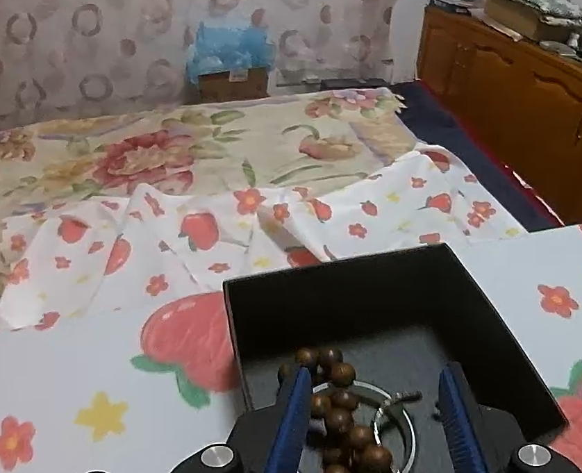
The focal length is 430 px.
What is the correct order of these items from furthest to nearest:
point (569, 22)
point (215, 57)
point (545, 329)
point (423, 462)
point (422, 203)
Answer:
point (215, 57)
point (569, 22)
point (422, 203)
point (545, 329)
point (423, 462)

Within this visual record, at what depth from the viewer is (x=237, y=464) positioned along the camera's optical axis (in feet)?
0.25

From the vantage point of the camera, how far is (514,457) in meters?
0.07

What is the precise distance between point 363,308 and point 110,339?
6.39 inches

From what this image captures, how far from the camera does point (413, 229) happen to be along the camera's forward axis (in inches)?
28.09

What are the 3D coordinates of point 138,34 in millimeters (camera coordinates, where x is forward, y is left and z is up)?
(1664, 710, 886)

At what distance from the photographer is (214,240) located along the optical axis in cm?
73.3

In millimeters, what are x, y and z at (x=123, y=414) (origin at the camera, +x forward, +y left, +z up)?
(213, 99, -96)

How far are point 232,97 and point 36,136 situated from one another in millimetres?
879

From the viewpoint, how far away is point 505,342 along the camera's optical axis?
184mm

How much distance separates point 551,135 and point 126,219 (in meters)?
1.41

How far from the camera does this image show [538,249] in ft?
1.04

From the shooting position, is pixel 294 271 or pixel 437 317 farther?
pixel 437 317

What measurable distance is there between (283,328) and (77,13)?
189.0cm

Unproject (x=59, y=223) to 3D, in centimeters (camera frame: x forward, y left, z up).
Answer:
(74.6, 45.5, 3.3)

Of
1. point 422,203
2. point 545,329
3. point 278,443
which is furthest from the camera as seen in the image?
point 422,203

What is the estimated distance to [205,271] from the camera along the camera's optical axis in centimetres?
67.8

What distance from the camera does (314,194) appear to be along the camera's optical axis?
0.84 metres

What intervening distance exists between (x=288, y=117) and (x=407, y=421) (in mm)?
1071

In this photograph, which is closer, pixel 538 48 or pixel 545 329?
pixel 545 329

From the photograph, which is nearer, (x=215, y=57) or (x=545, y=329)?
(x=545, y=329)

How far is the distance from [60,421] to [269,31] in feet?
6.33

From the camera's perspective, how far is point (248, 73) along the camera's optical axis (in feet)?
5.63
